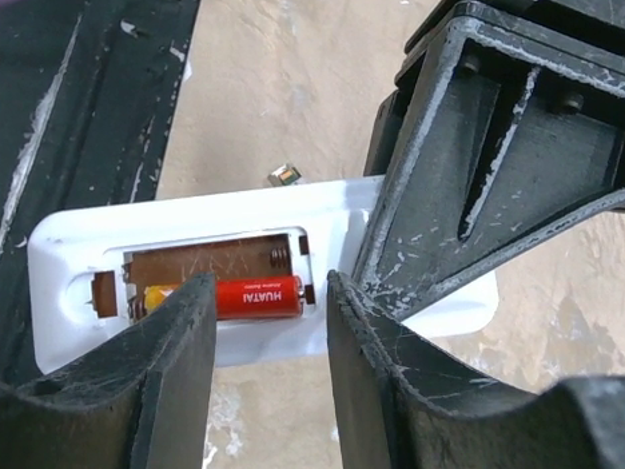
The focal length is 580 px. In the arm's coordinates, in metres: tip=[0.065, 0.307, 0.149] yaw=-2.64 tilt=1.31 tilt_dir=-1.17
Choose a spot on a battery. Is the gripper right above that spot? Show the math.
Battery: pixel (254, 298)
Spot straight below the gripper: (263, 292)
Gap right in the picture ≈ -0.002 m
Gap up in the picture ≈ -0.002 m
Picture right, in the arm's axes = (cos(yaw), sin(yaw)) = (cos(-2.64), sin(-2.64)) = (-0.877, -0.481)
Picture up, in the arm's axes = (-sin(yaw), cos(yaw)) = (0.481, -0.877)
Move = gap right * picture right + gap up * picture up = -0.002 * (-0.877, -0.481) + (-0.002) * (0.481, -0.877) = (0.001, 0.003) m
Target = tip + move = (0.065, 0.307) + (0.001, 0.003) = (0.066, 0.310) m
Length of the move = sqrt(0.001^2 + 0.003^2) = 0.003 m
Lined up (within 0.02 m)? 0.003 < 0.02, so yes
